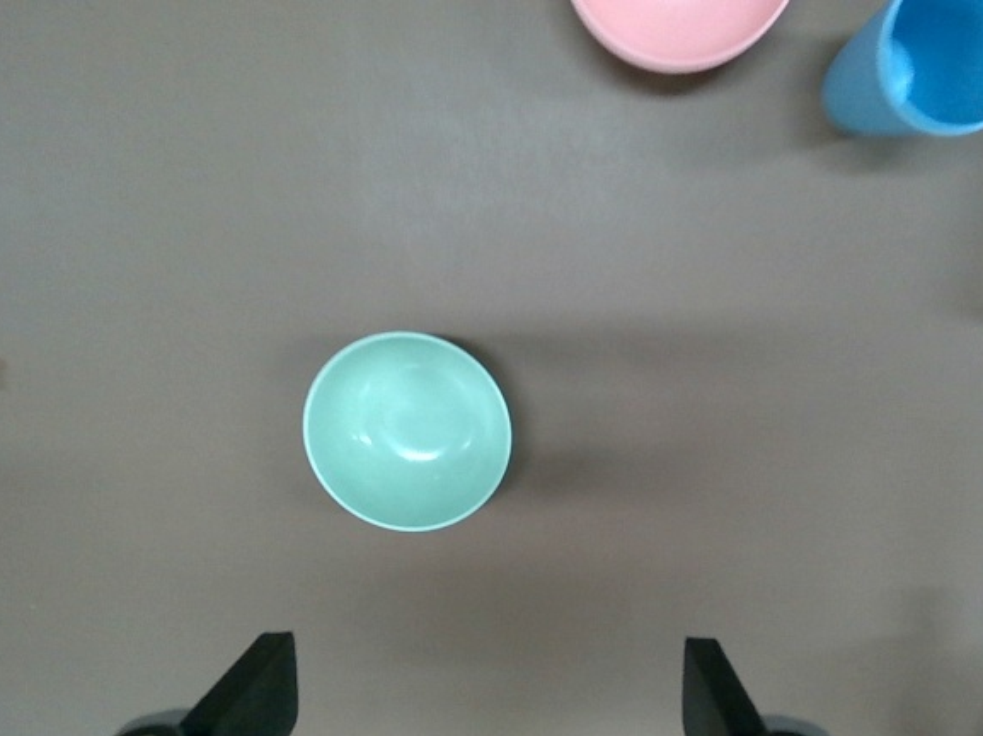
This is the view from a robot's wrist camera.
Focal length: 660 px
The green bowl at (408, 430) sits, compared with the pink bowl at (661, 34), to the left in the photo.
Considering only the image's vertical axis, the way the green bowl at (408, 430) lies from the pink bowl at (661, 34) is down.
